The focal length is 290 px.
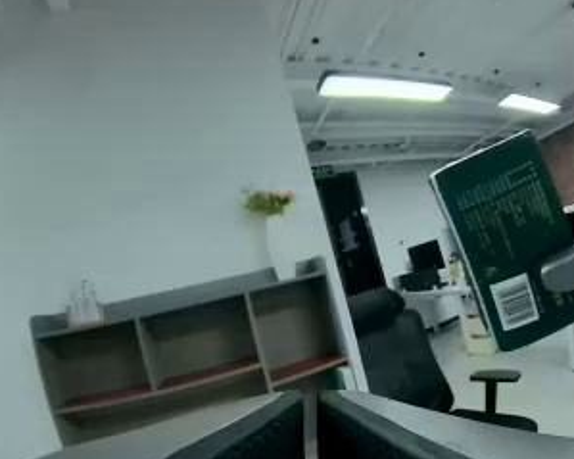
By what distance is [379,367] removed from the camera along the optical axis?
1.26 metres

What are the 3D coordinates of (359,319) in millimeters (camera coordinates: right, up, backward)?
(357, -442, -1352)

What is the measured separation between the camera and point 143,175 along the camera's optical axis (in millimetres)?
941

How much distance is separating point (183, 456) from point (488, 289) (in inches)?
9.26

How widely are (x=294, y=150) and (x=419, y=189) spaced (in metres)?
4.00

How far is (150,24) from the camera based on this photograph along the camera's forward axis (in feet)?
3.58

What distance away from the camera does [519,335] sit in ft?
0.62

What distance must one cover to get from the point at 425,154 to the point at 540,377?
3486 millimetres

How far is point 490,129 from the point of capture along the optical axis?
3809 millimetres

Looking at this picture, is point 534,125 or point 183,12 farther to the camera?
point 534,125

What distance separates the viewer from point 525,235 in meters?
0.18

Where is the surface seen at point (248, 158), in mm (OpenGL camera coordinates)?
(-141, 262, -1055)

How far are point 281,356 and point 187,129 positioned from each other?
0.87 m

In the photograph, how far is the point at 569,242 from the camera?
0.561ft

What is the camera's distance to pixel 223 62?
1131mm

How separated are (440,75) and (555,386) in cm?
306.1

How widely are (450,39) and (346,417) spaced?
296.5 cm

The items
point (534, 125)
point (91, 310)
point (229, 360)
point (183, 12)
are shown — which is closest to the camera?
point (91, 310)

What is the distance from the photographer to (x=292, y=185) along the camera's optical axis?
1.07 metres

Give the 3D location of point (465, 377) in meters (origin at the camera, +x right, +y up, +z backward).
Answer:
(1.730, -1.423, -2.322)

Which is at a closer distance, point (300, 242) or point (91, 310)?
point (91, 310)

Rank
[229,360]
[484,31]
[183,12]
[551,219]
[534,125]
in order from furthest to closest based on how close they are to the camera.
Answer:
[534,125] > [484,31] > [183,12] > [229,360] > [551,219]
